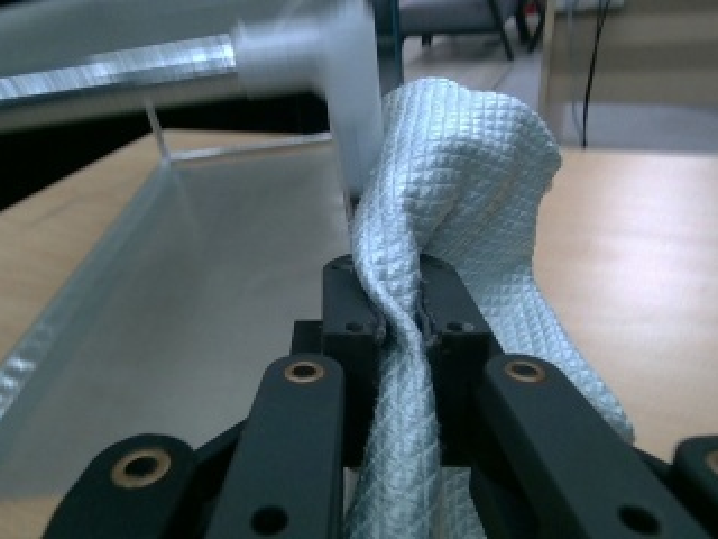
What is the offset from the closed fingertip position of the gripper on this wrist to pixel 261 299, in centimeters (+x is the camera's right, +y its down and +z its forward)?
(-7.8, 1.4, 24.8)

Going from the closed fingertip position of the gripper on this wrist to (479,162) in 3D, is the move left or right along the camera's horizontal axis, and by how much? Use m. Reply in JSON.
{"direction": "right", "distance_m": 0.022}

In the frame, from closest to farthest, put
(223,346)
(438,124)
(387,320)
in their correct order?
(387,320), (438,124), (223,346)

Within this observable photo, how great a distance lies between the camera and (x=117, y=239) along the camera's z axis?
0.468 metres

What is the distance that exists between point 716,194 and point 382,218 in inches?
16.24

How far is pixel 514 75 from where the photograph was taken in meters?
2.802

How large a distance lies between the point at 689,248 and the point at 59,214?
60.2 centimetres

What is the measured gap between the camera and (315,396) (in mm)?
67

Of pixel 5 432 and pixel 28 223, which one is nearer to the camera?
pixel 5 432

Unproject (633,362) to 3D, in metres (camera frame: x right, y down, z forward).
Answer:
(0.151, 0.051, 0.270)

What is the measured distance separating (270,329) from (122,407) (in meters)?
0.103

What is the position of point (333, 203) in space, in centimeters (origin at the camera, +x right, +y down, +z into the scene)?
(-2.5, -6.4, 47.0)

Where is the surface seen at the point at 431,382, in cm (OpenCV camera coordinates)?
(1.2, 1.9, 8.1)

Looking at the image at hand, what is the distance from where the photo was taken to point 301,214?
45.8 centimetres

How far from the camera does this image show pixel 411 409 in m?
0.077

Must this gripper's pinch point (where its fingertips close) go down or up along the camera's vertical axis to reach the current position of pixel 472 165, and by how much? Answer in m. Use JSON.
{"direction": "up", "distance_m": 0.033}

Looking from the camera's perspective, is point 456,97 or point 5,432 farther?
point 5,432

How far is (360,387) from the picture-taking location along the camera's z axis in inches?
3.13

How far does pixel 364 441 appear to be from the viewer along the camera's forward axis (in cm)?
8.0

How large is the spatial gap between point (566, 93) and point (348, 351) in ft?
5.286

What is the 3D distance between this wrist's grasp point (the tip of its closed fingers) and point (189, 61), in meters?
0.093

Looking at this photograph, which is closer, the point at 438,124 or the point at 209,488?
the point at 209,488

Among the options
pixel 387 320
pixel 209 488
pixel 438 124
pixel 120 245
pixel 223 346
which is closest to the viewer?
pixel 209 488

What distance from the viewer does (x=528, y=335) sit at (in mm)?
136

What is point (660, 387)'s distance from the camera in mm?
255

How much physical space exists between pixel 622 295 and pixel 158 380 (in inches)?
11.83

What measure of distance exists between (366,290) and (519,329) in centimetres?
6.6
